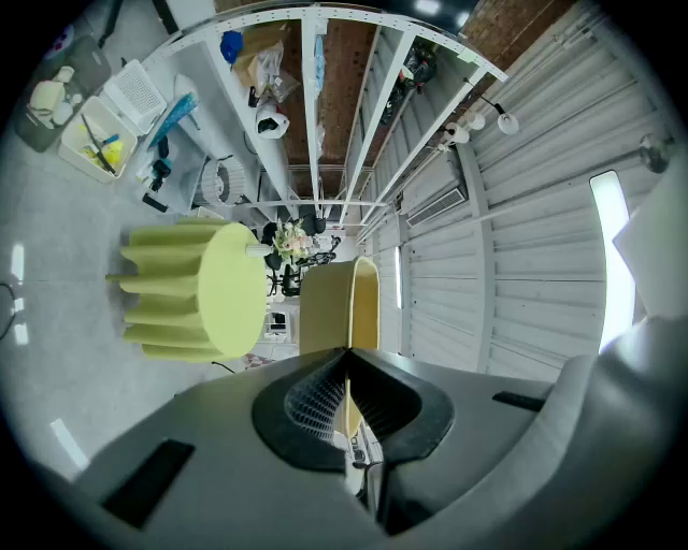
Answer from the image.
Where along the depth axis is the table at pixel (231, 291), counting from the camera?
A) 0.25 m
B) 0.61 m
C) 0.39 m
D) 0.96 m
B
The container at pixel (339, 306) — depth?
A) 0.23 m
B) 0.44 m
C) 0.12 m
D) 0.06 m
C
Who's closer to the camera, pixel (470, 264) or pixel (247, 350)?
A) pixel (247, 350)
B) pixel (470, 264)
A
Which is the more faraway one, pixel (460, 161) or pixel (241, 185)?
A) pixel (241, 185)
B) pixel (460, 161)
B
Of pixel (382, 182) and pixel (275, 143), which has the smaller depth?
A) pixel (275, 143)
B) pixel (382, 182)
A
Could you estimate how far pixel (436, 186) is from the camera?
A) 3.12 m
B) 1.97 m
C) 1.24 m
B
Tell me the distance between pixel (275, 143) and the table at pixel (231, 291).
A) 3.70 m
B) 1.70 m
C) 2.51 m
B
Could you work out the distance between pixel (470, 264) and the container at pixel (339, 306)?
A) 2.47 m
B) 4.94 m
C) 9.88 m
A
